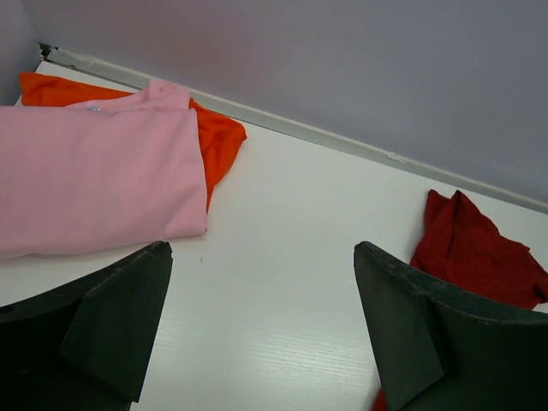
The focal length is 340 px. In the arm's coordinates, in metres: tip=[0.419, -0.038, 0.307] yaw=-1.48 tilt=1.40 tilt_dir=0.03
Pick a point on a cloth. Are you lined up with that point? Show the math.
Cloth: at (109, 177)
Where the gripper would land if it went straight down: (191, 338)
Error right in the image ≈ -0.117 m
Error up in the image ≈ 0.158 m
Image right, in the arm's axes = (cos(yaw), sin(yaw)) = (cos(-1.48), sin(-1.48)) = (0.091, -0.996)
Image up, in the arm's axes = (-sin(yaw), cos(yaw)) = (0.996, 0.091)
Move = error right × image right + error up × image up = -0.117 × (0.091, -0.996) + 0.158 × (0.996, 0.091) = (0.147, 0.131) m
Goal = tip + move = (0.419, -0.038) + (0.147, 0.131) = (0.566, 0.093) m
Distance to move = √(0.147² + 0.131²) = 0.197 m
Lined up (within 0.02 m)? 0.197 ≥ 0.02, so no
